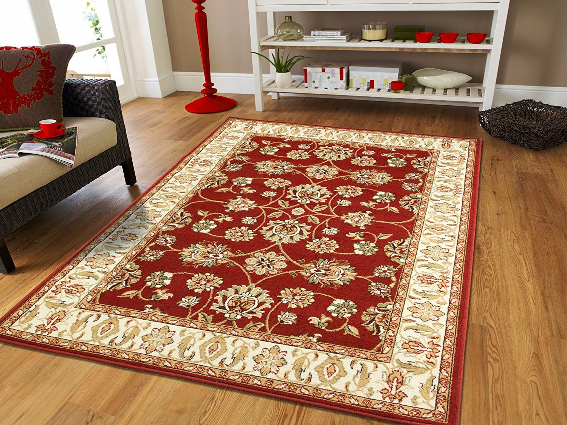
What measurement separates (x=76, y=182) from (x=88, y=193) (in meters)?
0.39

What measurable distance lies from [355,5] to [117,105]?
1.78m

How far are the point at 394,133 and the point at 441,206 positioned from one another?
1.03 metres

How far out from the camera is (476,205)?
2416 millimetres

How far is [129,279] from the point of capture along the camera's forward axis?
6.58 feet

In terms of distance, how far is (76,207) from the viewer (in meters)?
2.61

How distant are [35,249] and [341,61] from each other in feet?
9.05

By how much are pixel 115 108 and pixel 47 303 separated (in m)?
1.17

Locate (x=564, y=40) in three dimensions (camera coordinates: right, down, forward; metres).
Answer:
(1.99, -1.21, 3.43)

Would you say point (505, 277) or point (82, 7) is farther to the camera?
point (82, 7)

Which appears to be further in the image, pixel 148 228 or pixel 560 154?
pixel 560 154

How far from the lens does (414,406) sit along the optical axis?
1.42m

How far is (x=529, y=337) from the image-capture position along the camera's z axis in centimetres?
164

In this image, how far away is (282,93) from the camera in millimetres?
4293

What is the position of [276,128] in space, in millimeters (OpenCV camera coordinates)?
(-48, -606, 3502)

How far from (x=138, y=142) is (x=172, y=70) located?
54.5 inches

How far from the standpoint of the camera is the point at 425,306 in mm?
1792

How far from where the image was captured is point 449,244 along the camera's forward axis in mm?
2125

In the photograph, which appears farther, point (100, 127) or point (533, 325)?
point (100, 127)

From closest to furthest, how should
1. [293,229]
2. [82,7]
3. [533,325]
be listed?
1. [533,325]
2. [293,229]
3. [82,7]

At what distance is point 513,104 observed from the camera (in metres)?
3.29

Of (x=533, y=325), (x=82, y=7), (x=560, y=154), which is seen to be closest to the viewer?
(x=533, y=325)

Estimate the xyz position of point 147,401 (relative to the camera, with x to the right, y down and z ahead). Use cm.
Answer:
(-42, 58, 149)
